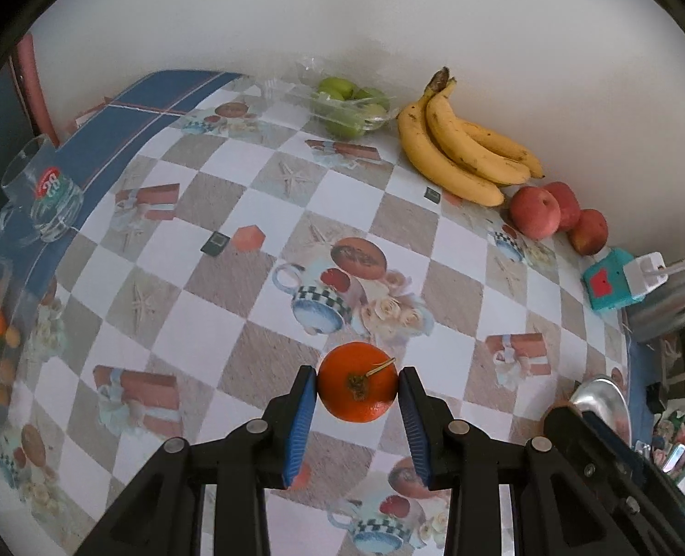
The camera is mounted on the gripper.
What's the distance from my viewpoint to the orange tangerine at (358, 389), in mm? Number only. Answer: 106
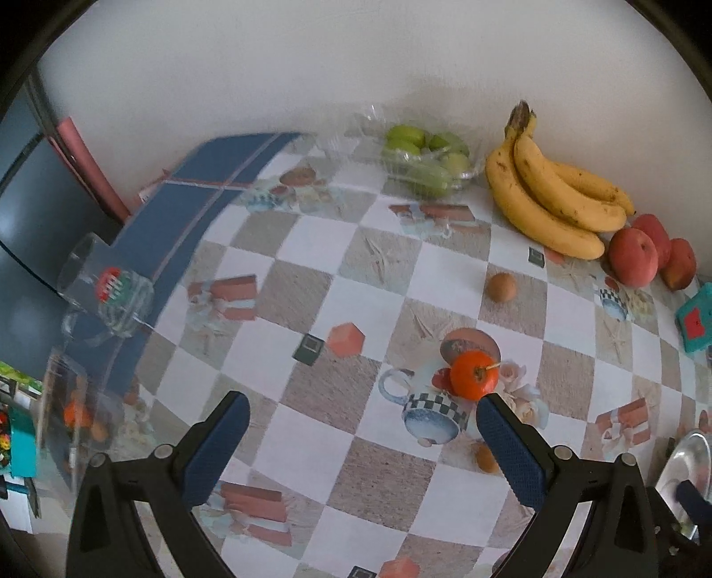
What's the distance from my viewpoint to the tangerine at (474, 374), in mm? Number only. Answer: 175
